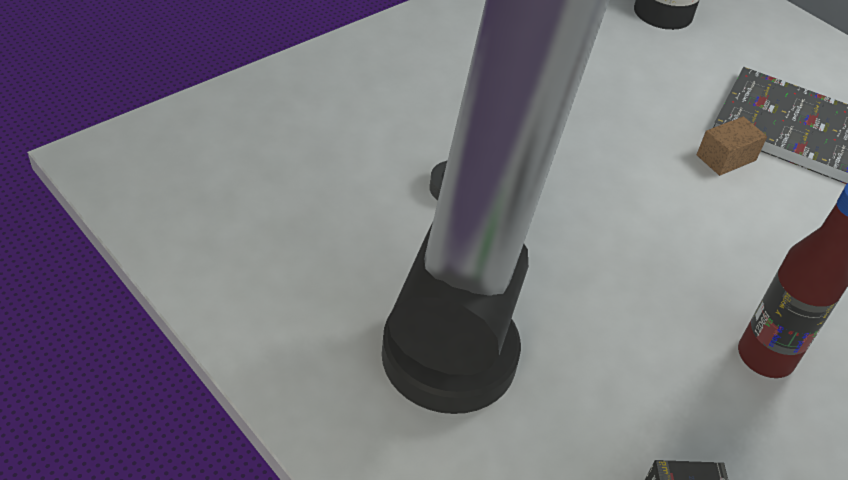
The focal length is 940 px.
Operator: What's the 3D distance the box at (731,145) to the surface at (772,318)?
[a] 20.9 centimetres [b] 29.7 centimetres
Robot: [b] 29.7 centimetres
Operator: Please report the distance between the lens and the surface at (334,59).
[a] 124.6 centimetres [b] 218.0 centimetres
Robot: [a] 124.6 centimetres
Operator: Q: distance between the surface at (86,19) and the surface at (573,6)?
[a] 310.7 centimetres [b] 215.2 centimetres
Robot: [b] 215.2 centimetres
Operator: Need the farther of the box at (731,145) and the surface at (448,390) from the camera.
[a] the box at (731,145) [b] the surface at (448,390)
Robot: [a] the box at (731,145)
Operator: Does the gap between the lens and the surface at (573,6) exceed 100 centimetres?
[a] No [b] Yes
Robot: [a] No
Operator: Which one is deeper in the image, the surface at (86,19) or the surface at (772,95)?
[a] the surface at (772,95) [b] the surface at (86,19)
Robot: [b] the surface at (86,19)
